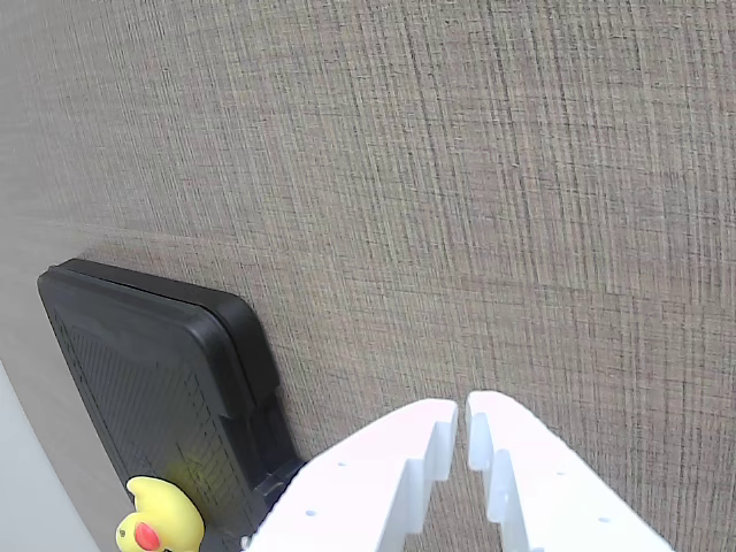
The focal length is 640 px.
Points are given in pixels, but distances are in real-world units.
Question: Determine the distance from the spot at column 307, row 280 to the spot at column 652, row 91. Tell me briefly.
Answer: They're about 9.9 cm apart.

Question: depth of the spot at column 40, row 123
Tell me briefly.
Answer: Roughly 21.5 cm from the viewpoint.

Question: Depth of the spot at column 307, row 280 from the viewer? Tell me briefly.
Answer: Depth: 15.9 cm.

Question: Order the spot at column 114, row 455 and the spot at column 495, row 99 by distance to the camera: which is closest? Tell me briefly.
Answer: Going with the spot at column 495, row 99.

